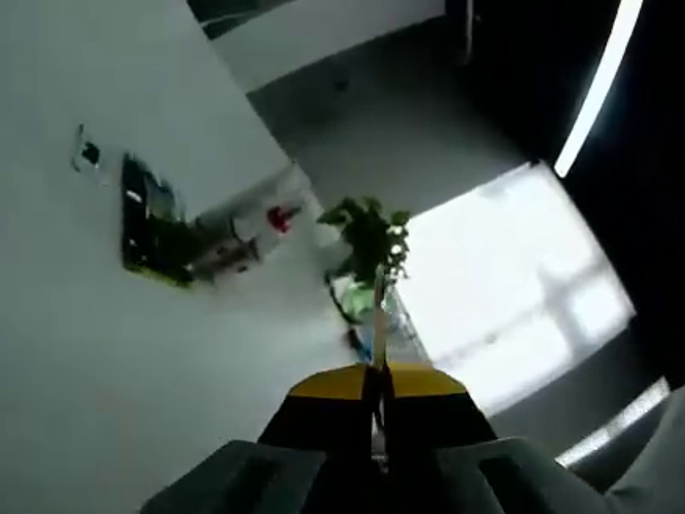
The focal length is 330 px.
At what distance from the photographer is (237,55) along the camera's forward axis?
7.665ft

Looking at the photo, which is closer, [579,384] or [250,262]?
[250,262]

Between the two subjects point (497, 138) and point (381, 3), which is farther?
point (497, 138)

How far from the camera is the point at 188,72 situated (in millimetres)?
605

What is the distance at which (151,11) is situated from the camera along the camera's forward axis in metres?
0.459

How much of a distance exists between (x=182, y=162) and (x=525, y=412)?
2686mm

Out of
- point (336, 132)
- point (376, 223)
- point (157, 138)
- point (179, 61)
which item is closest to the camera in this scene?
point (157, 138)

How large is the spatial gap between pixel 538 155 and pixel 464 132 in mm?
760

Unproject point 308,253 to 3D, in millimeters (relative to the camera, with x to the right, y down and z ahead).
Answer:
(-114, -12, 1098)

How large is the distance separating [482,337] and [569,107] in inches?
84.24

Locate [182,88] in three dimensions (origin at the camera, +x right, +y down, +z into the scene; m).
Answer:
(-0.332, -0.321, 0.550)

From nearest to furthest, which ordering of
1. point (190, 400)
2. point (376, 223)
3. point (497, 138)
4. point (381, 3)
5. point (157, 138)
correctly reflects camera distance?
1. point (190, 400)
2. point (157, 138)
3. point (376, 223)
4. point (381, 3)
5. point (497, 138)

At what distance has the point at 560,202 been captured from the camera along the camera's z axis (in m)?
2.463

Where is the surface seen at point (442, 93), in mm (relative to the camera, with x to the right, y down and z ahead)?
(1023, -1682, 3025)

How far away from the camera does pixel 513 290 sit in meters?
2.393

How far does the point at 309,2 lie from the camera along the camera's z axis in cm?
210.4

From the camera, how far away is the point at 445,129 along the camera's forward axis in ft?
9.530

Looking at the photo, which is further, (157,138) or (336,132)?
(336,132)

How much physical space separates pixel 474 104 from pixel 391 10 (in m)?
1.273

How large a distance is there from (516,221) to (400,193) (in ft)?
3.438

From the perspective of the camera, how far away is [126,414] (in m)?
0.204

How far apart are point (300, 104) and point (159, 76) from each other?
10.518ft

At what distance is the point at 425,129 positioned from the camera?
2950 millimetres
